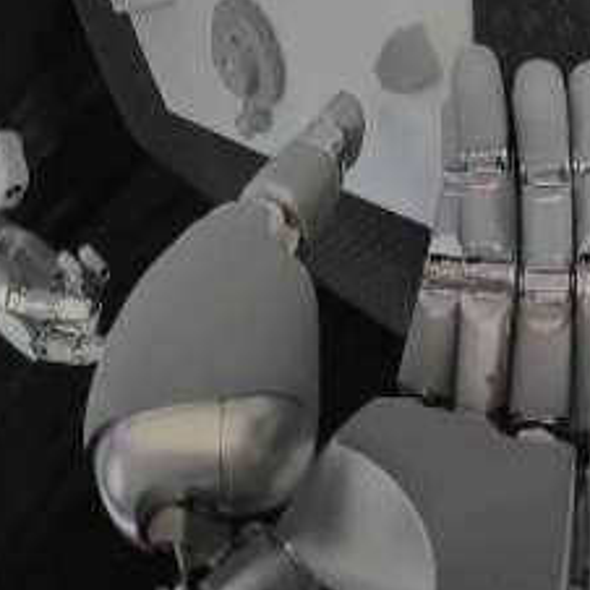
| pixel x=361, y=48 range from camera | 15 centimeters |
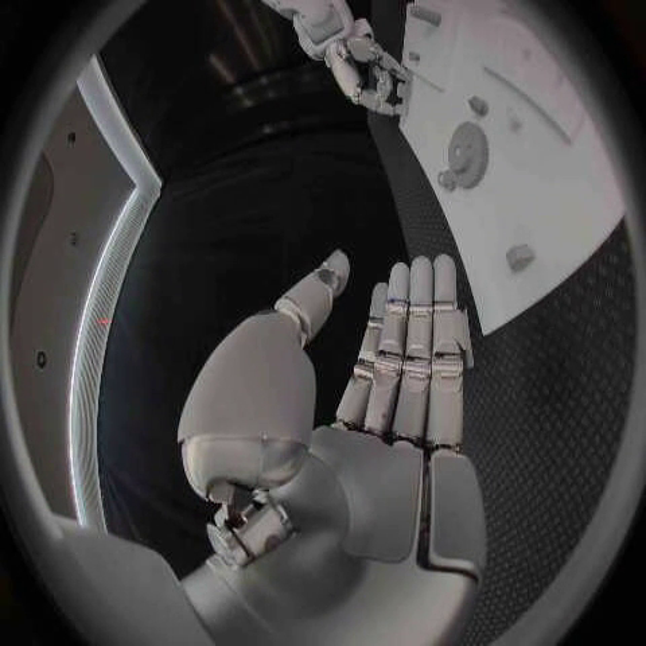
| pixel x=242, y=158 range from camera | 115 centimeters |
